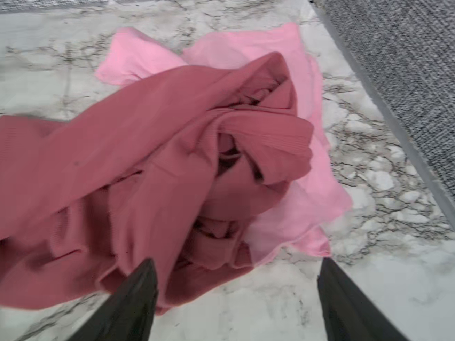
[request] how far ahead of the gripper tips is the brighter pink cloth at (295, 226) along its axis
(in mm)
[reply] About 75 mm, forward only.
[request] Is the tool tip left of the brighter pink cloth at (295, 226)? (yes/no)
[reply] yes
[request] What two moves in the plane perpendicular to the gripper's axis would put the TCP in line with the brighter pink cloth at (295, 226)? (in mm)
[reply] You'd move 46 mm to the right and 54 mm down.
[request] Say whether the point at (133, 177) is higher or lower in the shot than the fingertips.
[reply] The point at (133, 177) is higher in the shot.
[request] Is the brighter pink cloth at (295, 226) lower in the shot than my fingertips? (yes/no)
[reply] No.
